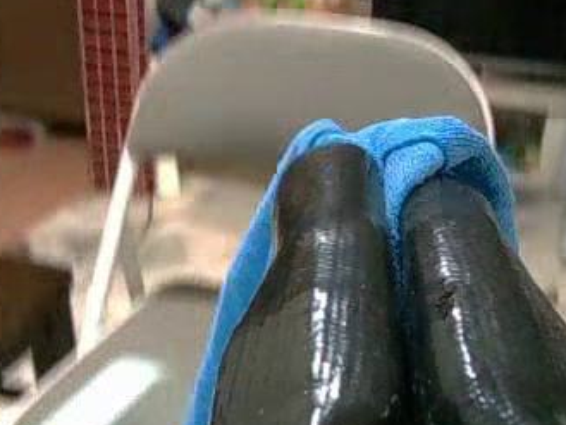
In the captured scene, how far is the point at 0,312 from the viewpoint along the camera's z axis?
2.788 feet

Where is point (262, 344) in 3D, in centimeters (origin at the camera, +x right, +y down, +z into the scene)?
(-0.2, 1.2, 6.5)

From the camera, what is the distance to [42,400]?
2.445 ft

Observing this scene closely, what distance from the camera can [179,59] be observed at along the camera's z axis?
2.745 ft

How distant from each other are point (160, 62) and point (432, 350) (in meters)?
0.821

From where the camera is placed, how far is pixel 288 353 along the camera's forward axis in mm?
62

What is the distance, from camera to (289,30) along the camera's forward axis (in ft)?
2.657

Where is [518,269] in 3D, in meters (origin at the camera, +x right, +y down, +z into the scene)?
(0.024, 0.006, 0.070)

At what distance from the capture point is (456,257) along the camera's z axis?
6.9cm

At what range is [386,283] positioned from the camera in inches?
2.70

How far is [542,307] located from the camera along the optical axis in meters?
0.065

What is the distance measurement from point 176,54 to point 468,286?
2.663ft

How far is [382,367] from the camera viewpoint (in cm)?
6.0

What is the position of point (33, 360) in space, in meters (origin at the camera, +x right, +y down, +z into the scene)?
(-0.297, 0.175, 0.878)
